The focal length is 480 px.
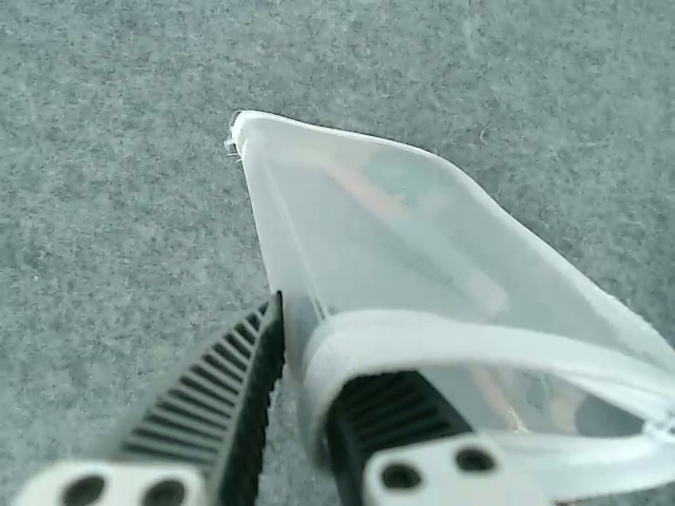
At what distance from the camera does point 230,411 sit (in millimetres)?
90

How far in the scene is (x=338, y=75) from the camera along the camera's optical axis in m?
0.278

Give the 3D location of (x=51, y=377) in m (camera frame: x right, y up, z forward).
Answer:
(-0.140, -0.058, 0.233)

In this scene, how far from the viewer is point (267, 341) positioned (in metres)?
0.114

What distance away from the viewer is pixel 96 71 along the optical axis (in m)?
0.258

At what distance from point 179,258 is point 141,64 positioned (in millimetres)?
110

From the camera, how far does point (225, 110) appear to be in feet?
0.871

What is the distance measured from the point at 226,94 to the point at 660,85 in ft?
0.912

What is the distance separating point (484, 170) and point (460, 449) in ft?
0.765

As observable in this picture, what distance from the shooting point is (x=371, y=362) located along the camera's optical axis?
100 mm

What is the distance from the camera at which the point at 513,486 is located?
0.069 metres

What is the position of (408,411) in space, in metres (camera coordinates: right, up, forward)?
(0.013, -0.029, 0.090)

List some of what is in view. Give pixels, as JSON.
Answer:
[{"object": "pouch", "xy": [305, 200]}]

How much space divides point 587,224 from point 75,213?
289 mm

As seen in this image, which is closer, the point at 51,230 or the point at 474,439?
the point at 474,439

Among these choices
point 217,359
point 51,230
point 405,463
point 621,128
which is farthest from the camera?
point 621,128

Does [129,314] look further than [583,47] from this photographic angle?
No

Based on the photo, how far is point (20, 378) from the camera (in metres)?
0.231
